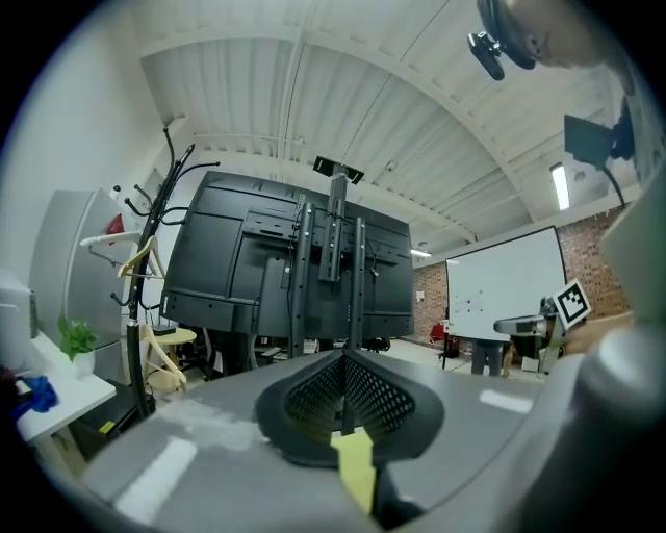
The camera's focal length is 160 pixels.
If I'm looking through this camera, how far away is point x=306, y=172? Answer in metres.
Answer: I'd estimate 1.89 m.
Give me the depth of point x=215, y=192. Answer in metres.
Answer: About 0.55 m.
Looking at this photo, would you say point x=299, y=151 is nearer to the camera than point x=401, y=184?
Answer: Yep.
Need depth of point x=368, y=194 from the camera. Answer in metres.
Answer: It's roughly 2.16 m from the lens.
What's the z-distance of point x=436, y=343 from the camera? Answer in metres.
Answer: Around 3.43 m.
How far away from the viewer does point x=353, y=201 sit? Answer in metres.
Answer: 2.60 m or so.
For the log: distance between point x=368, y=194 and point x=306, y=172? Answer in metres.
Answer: roughly 0.94 m
